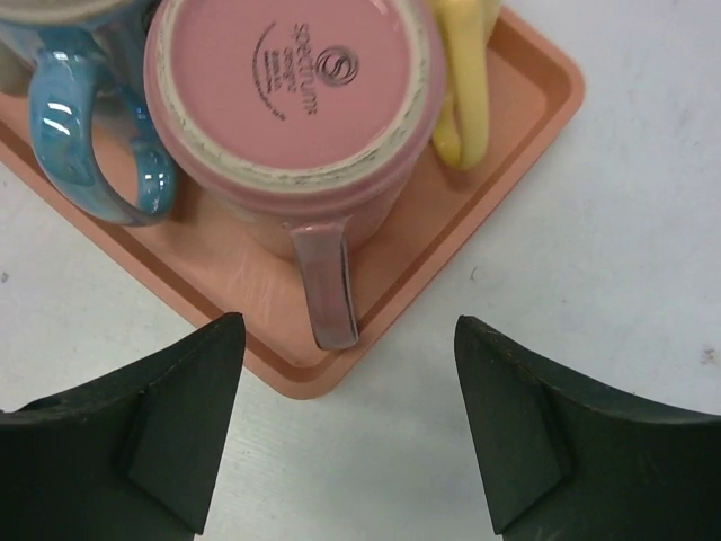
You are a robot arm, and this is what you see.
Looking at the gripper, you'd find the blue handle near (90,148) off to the left in this shot.
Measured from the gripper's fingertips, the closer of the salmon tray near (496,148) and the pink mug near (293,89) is the pink mug.
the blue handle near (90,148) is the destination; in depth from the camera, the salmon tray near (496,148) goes closer
